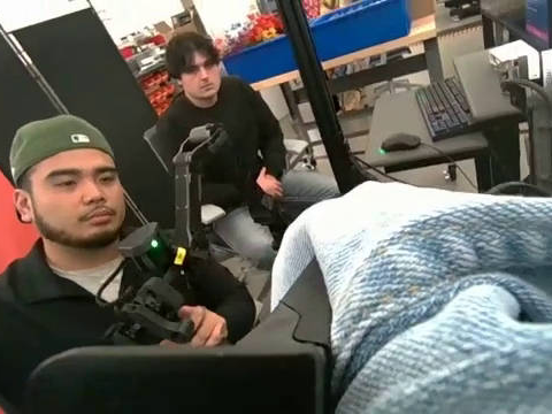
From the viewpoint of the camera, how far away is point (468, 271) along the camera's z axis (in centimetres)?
6.9

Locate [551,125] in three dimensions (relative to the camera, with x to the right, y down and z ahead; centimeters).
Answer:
(32.6, -9.6, 41.5)

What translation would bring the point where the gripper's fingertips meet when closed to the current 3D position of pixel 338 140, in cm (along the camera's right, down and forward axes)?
(10.2, -14.5, 59.7)

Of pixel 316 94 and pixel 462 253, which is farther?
pixel 316 94

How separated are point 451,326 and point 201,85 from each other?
1.412 m

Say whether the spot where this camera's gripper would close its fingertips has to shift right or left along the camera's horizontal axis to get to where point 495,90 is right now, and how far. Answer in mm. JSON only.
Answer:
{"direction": "right", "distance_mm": 628}

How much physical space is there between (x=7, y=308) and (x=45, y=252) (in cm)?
11.4

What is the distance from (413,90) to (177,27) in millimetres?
2214

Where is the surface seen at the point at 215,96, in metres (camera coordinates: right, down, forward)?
(-0.229, -0.426, 1.447)

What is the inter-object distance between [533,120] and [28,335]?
2.710 ft

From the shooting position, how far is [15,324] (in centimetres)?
64.9

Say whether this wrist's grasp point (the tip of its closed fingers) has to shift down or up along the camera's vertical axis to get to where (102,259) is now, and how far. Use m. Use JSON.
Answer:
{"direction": "down", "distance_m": 0.082}

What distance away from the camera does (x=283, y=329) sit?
0.209ft

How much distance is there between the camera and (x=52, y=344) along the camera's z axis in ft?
2.157

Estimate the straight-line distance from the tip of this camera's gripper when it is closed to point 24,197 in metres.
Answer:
0.725

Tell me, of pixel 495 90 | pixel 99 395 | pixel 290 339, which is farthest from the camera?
pixel 495 90

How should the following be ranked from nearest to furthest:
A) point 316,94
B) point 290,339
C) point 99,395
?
point 99,395 < point 290,339 < point 316,94

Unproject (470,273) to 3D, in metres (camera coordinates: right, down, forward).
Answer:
(0.038, 0.013, 0.069)

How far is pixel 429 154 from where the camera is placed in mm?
1051

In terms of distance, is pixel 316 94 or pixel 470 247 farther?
pixel 316 94

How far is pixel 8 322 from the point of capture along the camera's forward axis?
64.7 centimetres

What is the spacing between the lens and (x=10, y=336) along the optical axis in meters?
0.642

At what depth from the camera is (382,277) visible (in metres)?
0.070

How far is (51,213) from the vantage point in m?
0.676

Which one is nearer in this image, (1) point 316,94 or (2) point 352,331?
(2) point 352,331

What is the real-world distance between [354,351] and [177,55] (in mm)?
1442
